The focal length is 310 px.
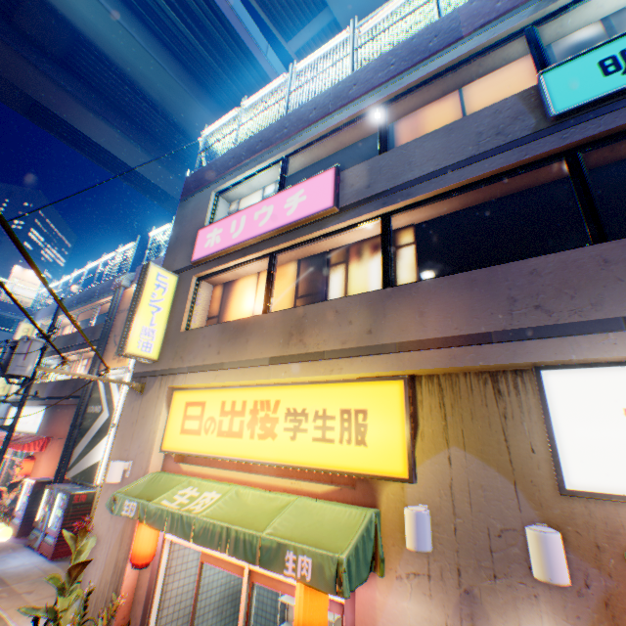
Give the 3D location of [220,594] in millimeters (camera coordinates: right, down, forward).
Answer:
(-2171, 6605, 7352)

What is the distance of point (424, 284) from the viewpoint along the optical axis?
4.79 meters

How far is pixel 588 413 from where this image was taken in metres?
3.37

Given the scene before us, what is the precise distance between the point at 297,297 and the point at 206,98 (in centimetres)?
2109

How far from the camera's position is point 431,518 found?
395cm

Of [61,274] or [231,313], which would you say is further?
[61,274]

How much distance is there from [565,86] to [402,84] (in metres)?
3.14

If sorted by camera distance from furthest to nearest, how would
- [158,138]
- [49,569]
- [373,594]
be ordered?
[158,138]
[49,569]
[373,594]

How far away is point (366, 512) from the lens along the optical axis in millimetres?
4145

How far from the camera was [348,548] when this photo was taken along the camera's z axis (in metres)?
3.55

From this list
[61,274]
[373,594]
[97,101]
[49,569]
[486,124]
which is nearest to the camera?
[373,594]

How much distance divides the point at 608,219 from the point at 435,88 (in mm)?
4378

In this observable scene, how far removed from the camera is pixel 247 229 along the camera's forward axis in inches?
303

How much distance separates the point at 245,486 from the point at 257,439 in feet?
2.57

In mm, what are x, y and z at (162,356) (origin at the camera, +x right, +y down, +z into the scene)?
(-3886, 1127, 8102)

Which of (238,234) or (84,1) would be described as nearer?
(238,234)

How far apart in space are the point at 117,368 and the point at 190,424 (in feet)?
33.6

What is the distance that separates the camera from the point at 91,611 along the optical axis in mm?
6320

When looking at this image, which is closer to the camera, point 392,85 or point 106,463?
point 392,85

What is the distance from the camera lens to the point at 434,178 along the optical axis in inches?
211

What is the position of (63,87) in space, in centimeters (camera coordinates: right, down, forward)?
(-1594, -1438, 1997)

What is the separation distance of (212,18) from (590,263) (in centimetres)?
2311

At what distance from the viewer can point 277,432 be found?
216 inches
